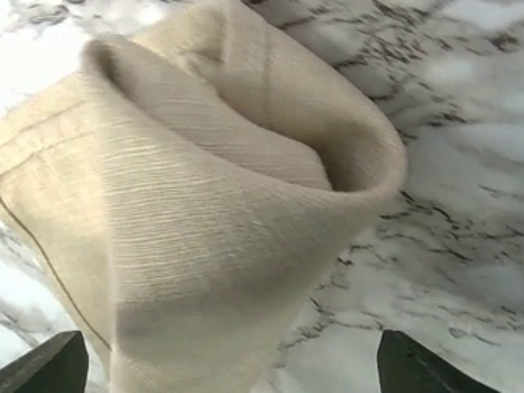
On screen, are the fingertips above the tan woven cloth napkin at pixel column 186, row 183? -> no
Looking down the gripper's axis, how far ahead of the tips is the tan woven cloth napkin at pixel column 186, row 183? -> 0.011 m
